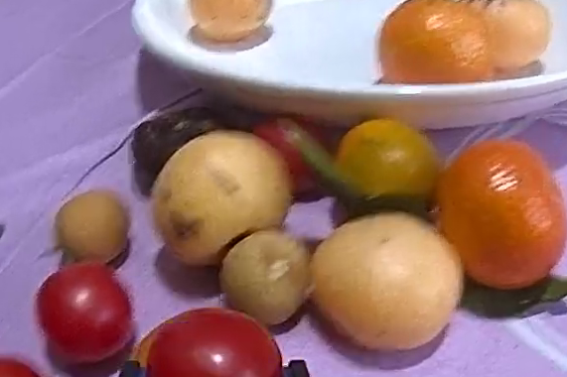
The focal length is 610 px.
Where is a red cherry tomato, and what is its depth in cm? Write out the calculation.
Location: (84, 310)
Edge pixels: (62, 268), (107, 358)
Span in the image = √((107 − 62)² + (358 − 268)²) = 101 px
Actual span ≈ 3.1 cm
Depth = focal length × actual span / span in the image = 610 × 3.1 / 101 = 18.7 cm
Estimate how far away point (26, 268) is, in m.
0.229
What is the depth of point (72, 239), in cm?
21.1
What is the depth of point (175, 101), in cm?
29.7
